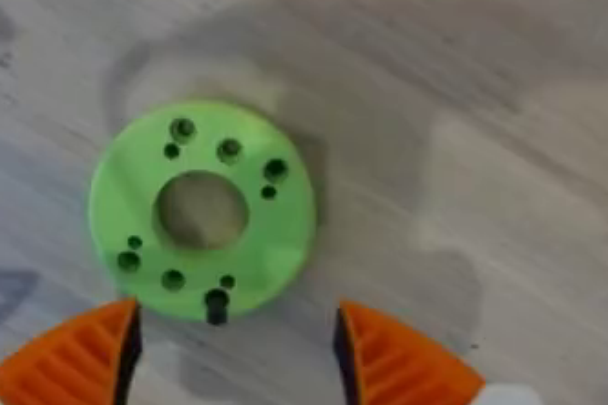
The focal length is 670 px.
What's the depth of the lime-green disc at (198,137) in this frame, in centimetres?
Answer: Approximately 24.9 centimetres.
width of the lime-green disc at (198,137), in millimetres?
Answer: Approximately 87 millimetres.
